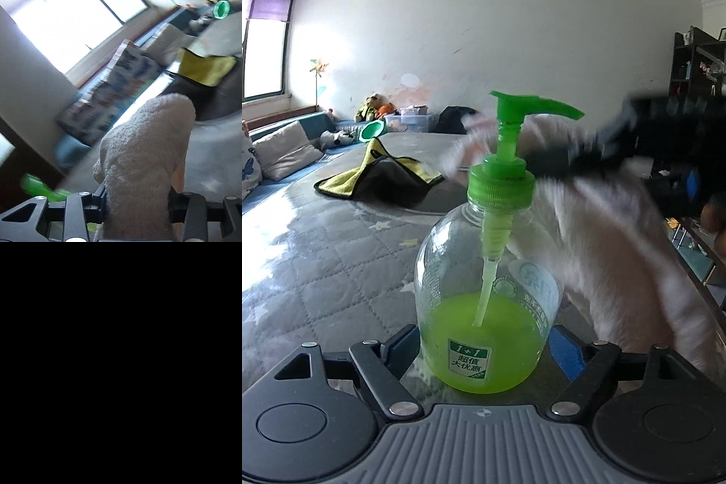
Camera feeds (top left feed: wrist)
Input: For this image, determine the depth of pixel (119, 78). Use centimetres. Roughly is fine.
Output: approximately 202 centimetres
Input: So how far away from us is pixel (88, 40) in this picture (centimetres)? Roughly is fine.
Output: approximately 286 centimetres
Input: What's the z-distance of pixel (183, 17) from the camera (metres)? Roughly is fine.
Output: approximately 2.41 metres
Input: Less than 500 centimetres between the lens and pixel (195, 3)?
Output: yes
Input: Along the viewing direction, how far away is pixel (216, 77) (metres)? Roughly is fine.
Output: approximately 0.42 metres
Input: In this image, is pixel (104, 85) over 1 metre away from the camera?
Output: yes
